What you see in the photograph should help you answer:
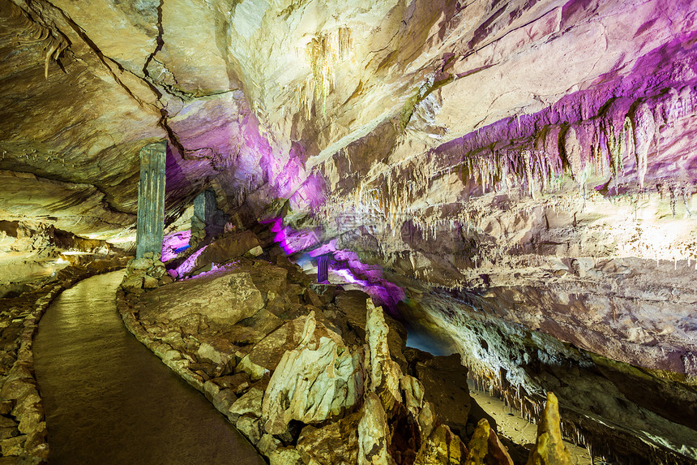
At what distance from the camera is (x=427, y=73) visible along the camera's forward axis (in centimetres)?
482

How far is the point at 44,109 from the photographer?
6473mm

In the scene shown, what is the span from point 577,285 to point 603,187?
256cm

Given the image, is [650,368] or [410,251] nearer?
[650,368]

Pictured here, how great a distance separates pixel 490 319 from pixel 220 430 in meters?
8.81

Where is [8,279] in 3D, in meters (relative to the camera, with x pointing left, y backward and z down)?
(13.09, -10.84, 1.81)

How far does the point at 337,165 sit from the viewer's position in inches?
319

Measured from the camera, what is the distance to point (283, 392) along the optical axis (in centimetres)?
334

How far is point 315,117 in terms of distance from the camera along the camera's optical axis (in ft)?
21.6

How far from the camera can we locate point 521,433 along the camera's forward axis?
831 cm

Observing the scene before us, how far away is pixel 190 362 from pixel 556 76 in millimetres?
7104

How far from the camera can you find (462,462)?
270 centimetres

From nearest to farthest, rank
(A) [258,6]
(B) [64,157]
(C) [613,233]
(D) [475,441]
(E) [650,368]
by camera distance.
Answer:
(D) [475,441]
(A) [258,6]
(C) [613,233]
(E) [650,368]
(B) [64,157]

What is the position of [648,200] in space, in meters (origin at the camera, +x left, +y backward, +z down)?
(-5.04, -4.73, -0.53)

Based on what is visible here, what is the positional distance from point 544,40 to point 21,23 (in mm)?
8017

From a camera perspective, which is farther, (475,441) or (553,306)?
(553,306)

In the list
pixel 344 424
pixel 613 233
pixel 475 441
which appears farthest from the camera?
pixel 613 233

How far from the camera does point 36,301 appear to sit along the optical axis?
7.39 meters

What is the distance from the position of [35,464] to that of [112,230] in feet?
57.9

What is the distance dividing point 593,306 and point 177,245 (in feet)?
82.2

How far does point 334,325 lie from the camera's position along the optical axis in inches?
340

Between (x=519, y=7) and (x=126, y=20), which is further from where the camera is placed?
(x=126, y=20)

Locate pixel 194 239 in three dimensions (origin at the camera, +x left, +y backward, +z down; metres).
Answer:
(8.23, -15.08, 0.39)
